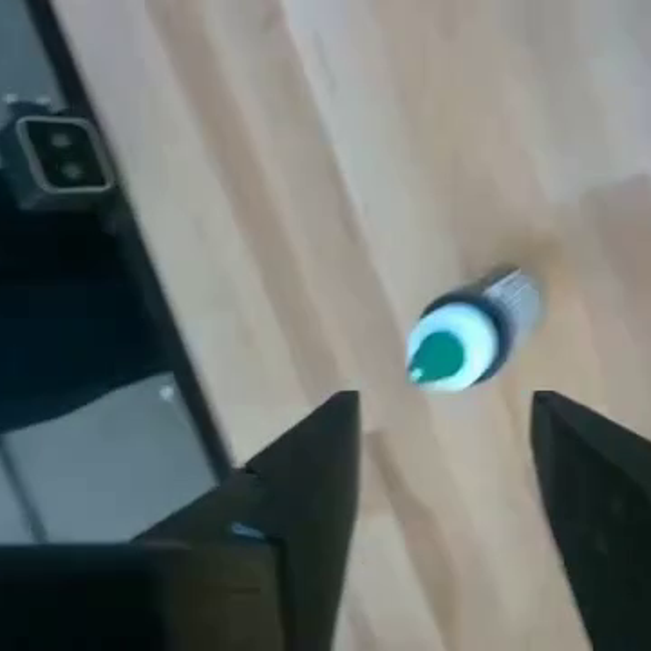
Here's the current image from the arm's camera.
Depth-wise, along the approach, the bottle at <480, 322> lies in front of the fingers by 8.7 centimetres.
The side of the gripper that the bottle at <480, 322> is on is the right.
